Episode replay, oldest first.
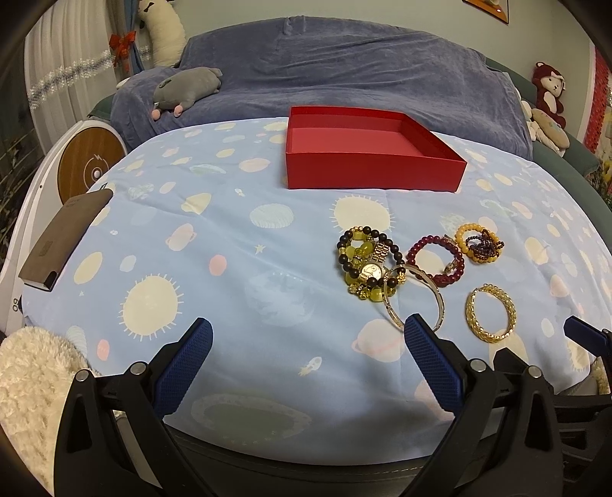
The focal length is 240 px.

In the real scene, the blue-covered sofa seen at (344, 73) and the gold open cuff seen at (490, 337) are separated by 1330 millimetres, point to point.
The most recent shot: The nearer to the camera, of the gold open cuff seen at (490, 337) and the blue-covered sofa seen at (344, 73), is the gold open cuff.
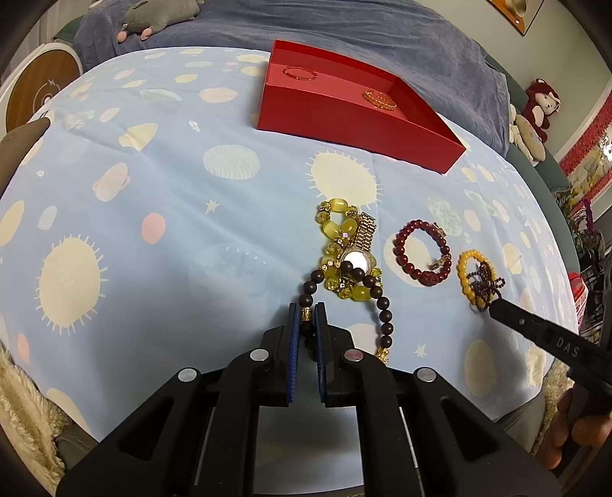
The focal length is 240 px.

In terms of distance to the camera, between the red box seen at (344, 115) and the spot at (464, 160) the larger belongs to the spot at (464, 160).
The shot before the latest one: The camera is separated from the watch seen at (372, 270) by 182 millimetres.
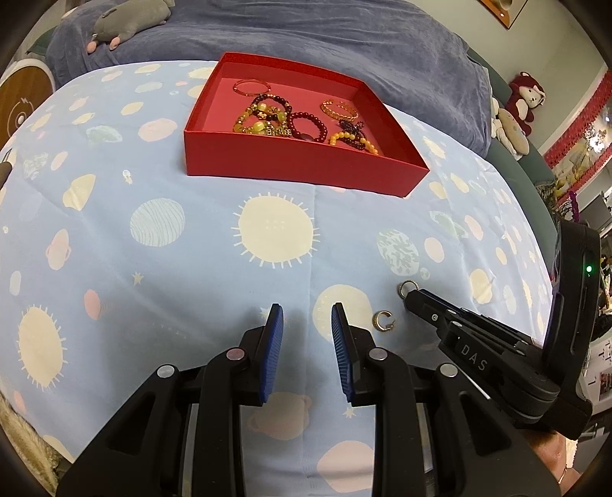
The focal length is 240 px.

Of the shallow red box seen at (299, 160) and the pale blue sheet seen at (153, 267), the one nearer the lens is the pale blue sheet.
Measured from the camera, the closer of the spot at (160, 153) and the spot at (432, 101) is the spot at (160, 153).
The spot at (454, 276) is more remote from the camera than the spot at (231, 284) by 74 millimetres.
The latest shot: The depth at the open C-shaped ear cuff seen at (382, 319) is 175 millimetres.
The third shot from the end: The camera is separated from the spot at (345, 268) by 184 millimetres.
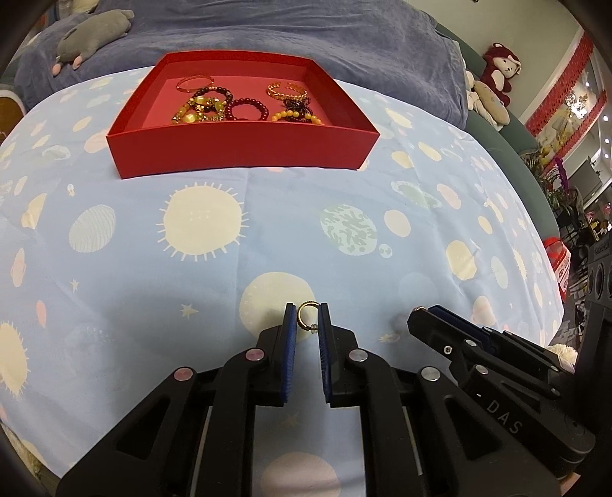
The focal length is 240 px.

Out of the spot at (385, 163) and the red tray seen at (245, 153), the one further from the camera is the spot at (385, 163).
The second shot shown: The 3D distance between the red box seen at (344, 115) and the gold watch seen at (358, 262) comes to 138 millimetres.
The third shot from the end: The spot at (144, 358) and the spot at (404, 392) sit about 119 millimetres from each other.
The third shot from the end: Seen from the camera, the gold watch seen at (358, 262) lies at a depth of 143 millimetres.
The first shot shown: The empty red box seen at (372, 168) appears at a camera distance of 258 millimetres.
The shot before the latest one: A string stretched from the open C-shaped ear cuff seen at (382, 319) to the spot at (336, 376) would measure 59 millimetres.
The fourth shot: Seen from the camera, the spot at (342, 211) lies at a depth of 201 millimetres.
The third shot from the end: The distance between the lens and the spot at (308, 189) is 176 millimetres.
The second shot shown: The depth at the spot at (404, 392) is 61 millimetres.
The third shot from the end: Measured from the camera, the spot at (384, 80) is 343 millimetres away.
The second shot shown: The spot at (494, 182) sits 341 millimetres from the camera.
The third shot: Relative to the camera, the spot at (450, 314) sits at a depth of 144 millimetres.
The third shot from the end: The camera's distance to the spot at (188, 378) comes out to 61 millimetres.
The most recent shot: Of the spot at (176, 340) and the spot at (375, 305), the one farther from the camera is the spot at (375, 305).
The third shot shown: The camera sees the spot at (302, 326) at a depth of 154 millimetres.
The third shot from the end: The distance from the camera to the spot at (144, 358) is 90 millimetres.
